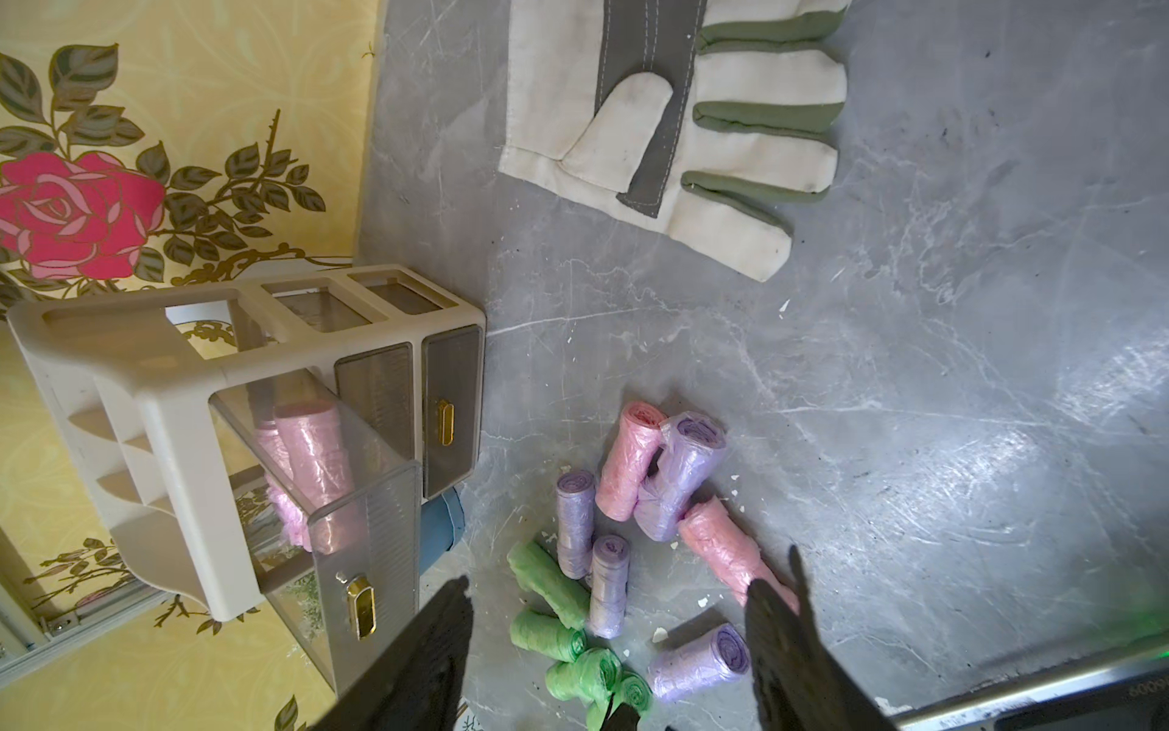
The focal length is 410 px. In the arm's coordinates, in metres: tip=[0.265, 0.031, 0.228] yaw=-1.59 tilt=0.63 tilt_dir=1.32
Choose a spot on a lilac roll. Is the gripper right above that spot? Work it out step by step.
Lilac roll: at (712, 661)
Where the gripper would land: (801, 354)
Error right in the image ~ -0.024 m
Error up in the image ~ -0.244 m
Image right, in the arm's axes = (cos(yaw), sin(yaw)) = (cos(-1.59), sin(-1.59)) = (-0.019, -1.000)
Image up, in the arm's axes = (-sin(yaw), cos(yaw)) = (1.000, -0.019)
Move = error right * image right + error up * image up = -0.024 * (-0.019, -1.000) + (-0.244) * (1.000, -0.019) = (-0.244, 0.029) m
Target = tip + move = (0.265, 0.031) + (-0.244, 0.029) = (0.021, 0.060) m
Length of the move = sqrt((-0.244)**2 + 0.029**2) = 0.246 m
Lined up (within 0.02 m)? 0.246 >= 0.02, so no
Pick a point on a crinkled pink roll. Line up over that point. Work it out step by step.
Crinkled pink roll: at (639, 435)
Where the gripper would land: (801, 354)
Error right in the image ~ -0.099 m
Error up in the image ~ -0.072 m
Image right, in the arm's axes = (cos(yaw), sin(yaw)) = (cos(-1.59), sin(-1.59)) = (-0.019, -1.000)
Image up, in the arm's axes = (-sin(yaw), cos(yaw)) = (1.000, -0.019)
Move = error right * image right + error up * image up = -0.099 * (-0.019, -1.000) + (-0.072) * (1.000, -0.019) = (-0.070, 0.100) m
Target = tip + move = (0.265, 0.031) + (-0.070, 0.100) = (0.195, 0.131) m
Length of the move = sqrt((-0.070)**2 + 0.100**2) = 0.122 m
Lined up before the move (within 0.02 m)? 0.122 >= 0.02, so no
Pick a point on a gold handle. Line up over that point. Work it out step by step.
Gold handle: at (444, 404)
Where the gripper would land: (801, 354)
Error right in the image ~ -0.309 m
Error up in the image ~ -0.092 m
Image right, in the arm's axes = (cos(yaw), sin(yaw)) = (cos(-1.59), sin(-1.59)) = (-0.019, -1.000)
Image up, in the arm's axes = (-sin(yaw), cos(yaw)) = (1.000, -0.019)
Move = error right * image right + error up * image up = -0.309 * (-0.019, -1.000) + (-0.092) * (1.000, -0.019) = (-0.086, 0.311) m
Target = tip + move = (0.265, 0.031) + (-0.086, 0.311) = (0.179, 0.342) m
Length of the move = sqrt((-0.086)**2 + 0.311**2) = 0.323 m
Lined up before the move (within 0.02 m)? 0.323 >= 0.02, so no
